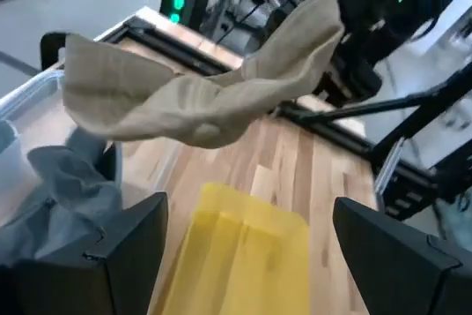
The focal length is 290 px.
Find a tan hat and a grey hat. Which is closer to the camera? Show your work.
Tan hat: pixel (199, 97), depth ≈ 18.1 cm
Grey hat: pixel (71, 176), depth ≈ 25.5 cm
Compare the depths: 18.1 < 25.5
Answer: tan hat
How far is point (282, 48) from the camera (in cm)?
21.8
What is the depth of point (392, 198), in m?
0.873
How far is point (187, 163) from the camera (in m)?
0.541
